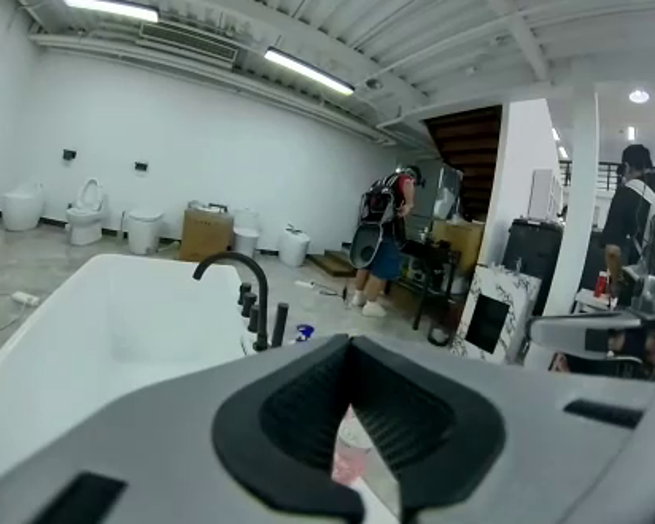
What's the z-distance of the spot at (231, 289) from the camera? About 1.07 metres.
Relative to the camera, is the spot at (207, 21) farther off than the spot at (509, 45)? Yes.
How far is the spot at (423, 291) located from the spot at (231, 289)? About 1.72 metres.
The spot at (541, 124) closer than 1 metre to the lens? No.
What distance is the spot at (423, 291) from the camera at? About 2.15 metres.
Depth of the spot at (296, 324) from the viewer? About 1.98 metres.
Say the depth of the spot at (485, 73). About 1.80 metres.
How far is the spot at (541, 124) from the spot at (509, 45)? About 1.97 metres.
